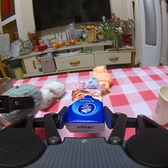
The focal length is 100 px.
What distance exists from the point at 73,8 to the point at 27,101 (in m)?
1.482

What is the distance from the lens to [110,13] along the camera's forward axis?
118.2 centimetres

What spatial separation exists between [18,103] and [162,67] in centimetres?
61.7

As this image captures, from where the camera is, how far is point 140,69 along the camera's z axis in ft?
1.464

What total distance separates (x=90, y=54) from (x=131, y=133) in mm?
1166

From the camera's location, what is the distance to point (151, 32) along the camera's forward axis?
98.4cm

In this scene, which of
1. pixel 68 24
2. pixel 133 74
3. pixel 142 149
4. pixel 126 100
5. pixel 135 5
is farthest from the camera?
pixel 68 24

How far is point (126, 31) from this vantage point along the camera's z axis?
4.370ft

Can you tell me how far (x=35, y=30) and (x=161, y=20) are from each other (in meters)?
1.752

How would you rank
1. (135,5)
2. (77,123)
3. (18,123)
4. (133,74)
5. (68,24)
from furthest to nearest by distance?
(68,24), (135,5), (133,74), (77,123), (18,123)

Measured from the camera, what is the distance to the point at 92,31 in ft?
4.115

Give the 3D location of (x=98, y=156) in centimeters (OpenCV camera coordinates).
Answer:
(0.7, 3.8, 4.5)

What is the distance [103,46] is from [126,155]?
133.3 centimetres

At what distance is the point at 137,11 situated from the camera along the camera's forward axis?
95.5cm

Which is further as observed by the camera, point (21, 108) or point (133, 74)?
point (133, 74)

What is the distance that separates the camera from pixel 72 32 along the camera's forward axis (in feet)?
3.844

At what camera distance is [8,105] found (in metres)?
0.092

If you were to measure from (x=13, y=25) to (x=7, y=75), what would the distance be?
899 mm

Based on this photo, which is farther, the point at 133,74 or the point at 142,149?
the point at 133,74

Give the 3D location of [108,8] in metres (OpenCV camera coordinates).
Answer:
(0.343, -1.046, 1.145)

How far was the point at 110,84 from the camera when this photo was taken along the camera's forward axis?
36.1 centimetres

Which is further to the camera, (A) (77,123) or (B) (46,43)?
(B) (46,43)

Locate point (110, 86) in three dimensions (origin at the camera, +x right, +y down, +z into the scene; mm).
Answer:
(90, 9, 352)
